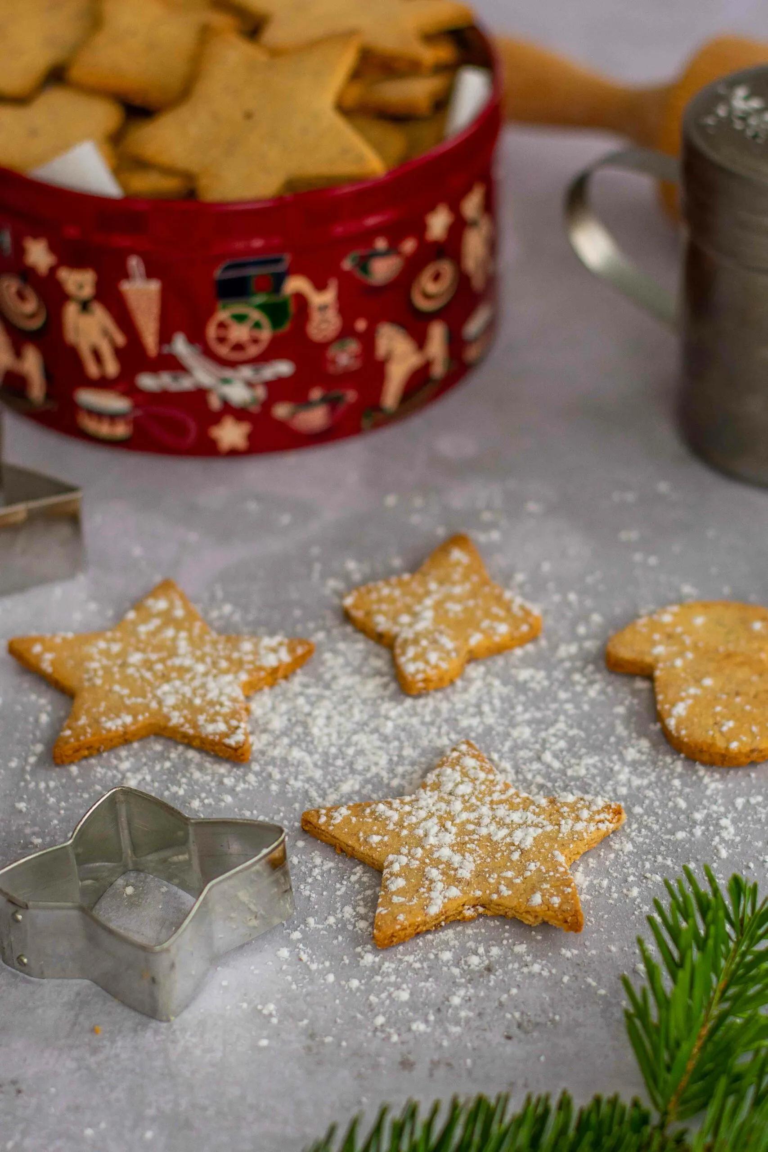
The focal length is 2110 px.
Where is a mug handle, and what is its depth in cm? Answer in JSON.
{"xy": [602, 240], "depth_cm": 62.9}
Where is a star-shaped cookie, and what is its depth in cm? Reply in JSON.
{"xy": [468, 848], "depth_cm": 49.2}
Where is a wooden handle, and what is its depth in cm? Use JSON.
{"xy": [573, 93], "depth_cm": 69.8}
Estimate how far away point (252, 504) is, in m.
0.60
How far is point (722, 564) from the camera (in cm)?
57.5
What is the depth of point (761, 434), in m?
0.58
